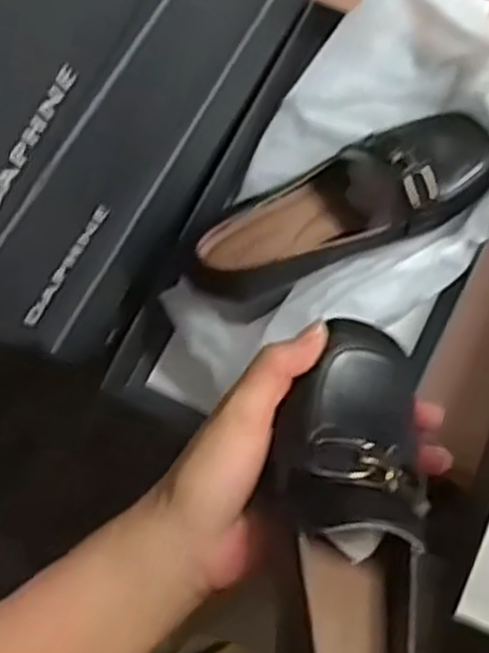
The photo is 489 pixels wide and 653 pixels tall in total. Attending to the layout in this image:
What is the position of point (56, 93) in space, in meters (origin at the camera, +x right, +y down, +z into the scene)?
(-0.081, -0.103, 0.350)

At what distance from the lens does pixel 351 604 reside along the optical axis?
35.8 cm

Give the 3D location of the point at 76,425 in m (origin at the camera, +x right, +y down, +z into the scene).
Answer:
(-0.256, 0.151, 1.289)

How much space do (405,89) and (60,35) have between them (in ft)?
0.858

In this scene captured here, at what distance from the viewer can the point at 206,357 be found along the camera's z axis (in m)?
0.497

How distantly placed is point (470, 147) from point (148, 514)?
0.308 meters

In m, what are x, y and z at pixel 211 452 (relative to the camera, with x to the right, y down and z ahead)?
(-0.013, 0.055, 0.354)

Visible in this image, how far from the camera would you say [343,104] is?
507 mm

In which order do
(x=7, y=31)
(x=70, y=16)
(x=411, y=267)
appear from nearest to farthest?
(x=7, y=31) < (x=70, y=16) < (x=411, y=267)

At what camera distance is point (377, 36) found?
1.597 ft

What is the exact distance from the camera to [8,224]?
369mm

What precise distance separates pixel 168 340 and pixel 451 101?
0.835 ft

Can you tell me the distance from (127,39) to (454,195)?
0.231 meters

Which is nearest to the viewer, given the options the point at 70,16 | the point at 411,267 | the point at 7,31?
the point at 7,31

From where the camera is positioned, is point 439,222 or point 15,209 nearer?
point 15,209

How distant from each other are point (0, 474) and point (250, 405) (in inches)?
41.10

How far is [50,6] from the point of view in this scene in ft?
1.034

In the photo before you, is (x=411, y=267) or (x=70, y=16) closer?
(x=70, y=16)

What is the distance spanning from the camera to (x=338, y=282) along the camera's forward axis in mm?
462

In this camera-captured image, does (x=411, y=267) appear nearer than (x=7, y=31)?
No

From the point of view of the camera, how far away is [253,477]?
358 mm

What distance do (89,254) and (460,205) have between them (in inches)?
9.31

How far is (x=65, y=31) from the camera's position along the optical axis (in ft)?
1.088
